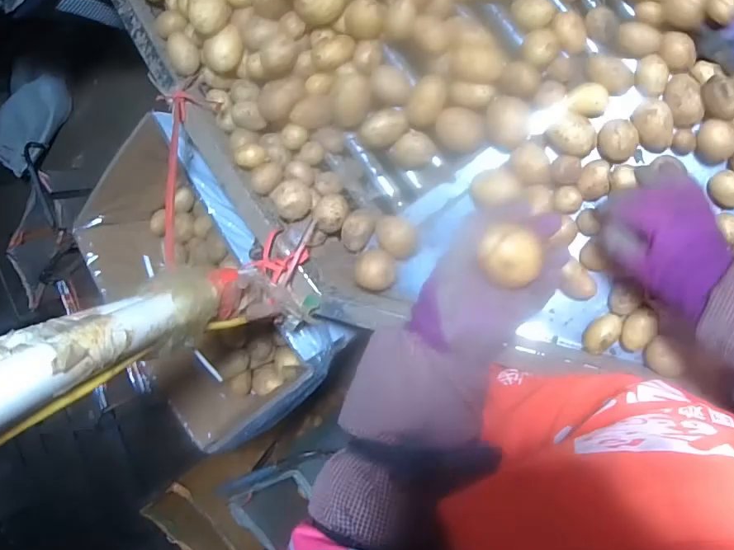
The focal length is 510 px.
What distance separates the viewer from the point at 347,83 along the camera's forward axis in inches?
20.33

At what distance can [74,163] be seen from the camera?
156.9 cm

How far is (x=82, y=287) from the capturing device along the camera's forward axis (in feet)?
2.996

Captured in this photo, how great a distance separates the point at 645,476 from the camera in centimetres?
17.4

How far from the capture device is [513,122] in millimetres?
470

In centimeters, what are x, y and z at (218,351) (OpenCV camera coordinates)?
(-22.5, 10.9, 73.5)

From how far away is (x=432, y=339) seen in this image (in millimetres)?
375

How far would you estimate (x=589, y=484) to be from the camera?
17.5cm

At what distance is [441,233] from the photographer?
1.769ft

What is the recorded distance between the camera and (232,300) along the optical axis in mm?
437
